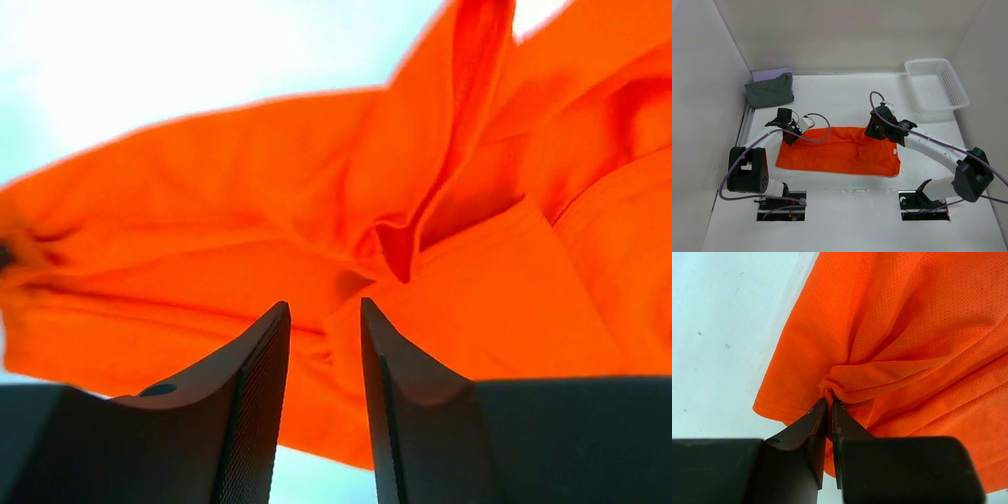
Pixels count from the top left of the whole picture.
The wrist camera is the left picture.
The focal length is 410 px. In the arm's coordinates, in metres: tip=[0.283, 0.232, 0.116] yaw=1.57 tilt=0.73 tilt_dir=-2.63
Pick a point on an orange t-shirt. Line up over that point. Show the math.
Orange t-shirt: pixel (210, 210)
Where the gripper would land: (385, 259)
Offset right in the image ≈ -0.126 m
Offset up in the image ≈ 0.018 m
Image right, in the arm's axes = (cos(yaw), sin(yaw)) = (cos(1.57), sin(1.57)) = (0.001, 1.000)
Image up, in the arm's axes = (-sin(yaw), cos(yaw)) = (-1.000, 0.001)
Move = offset right × image right + offset up × image up = -0.126 × (0.001, 1.000) + 0.018 × (-1.000, 0.001) = (-0.018, -0.126) m
Target = tip + move = (0.283, 0.232) + (-0.018, -0.126) = (0.265, 0.106) m
Distance to move = √((-0.018)² + (-0.126)²) = 0.127 m
Lined up before the move (within 0.02 m)? 0.127 ≥ 0.02, so no
